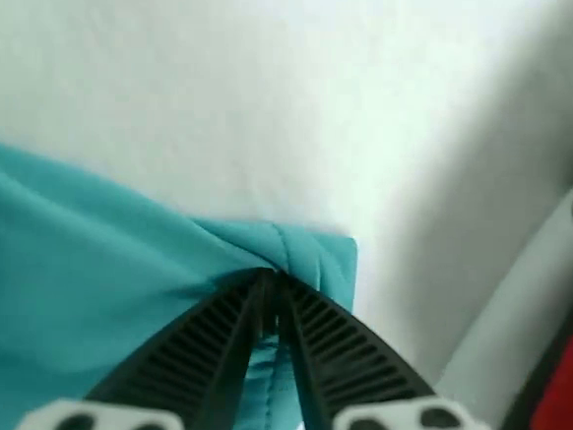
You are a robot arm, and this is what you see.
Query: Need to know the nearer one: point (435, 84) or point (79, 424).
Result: Point (79, 424)
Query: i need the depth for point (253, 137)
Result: 11.8 centimeters
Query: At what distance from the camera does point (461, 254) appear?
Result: 12.5 centimeters
